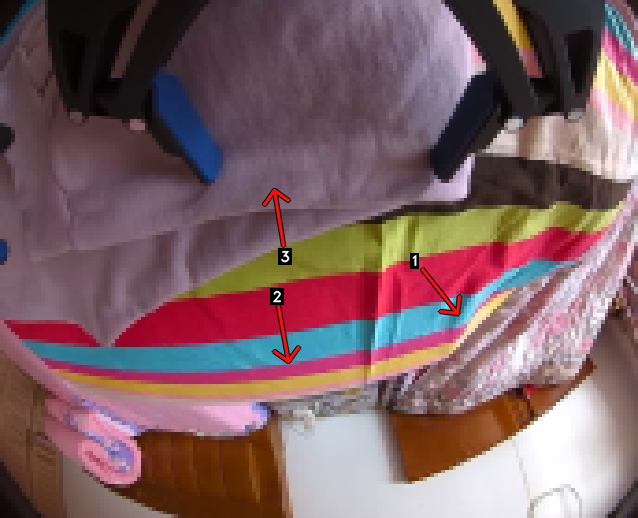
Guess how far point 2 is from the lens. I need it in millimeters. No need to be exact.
273
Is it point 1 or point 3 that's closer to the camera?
point 3
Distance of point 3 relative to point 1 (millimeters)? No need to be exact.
251
